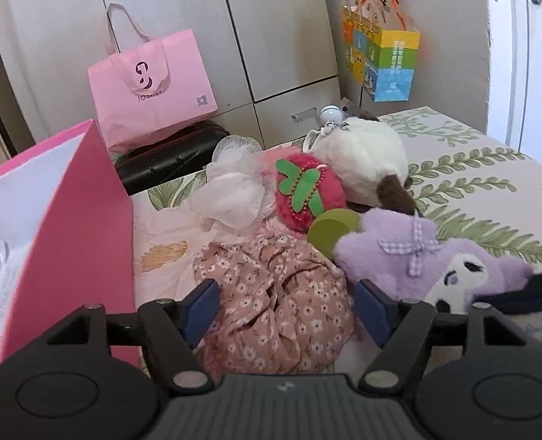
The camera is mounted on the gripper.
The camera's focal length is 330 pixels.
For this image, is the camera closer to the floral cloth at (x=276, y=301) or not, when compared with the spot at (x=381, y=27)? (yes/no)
yes
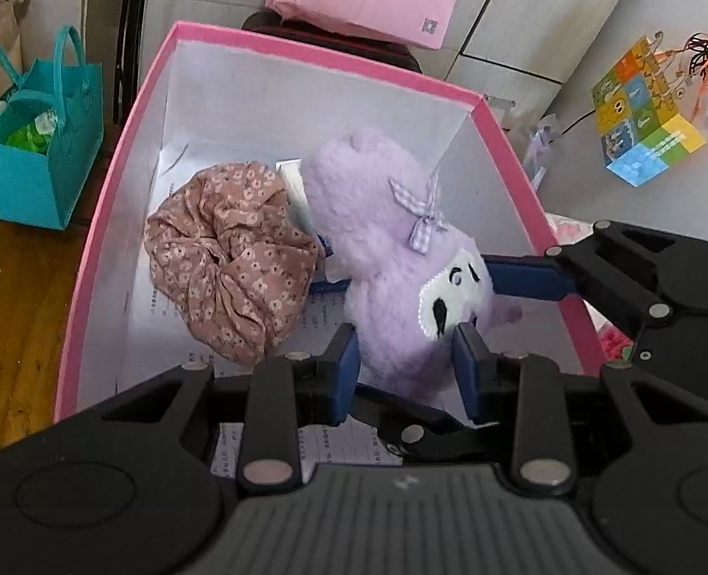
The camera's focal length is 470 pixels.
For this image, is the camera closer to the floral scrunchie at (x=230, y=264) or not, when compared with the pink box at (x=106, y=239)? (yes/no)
no
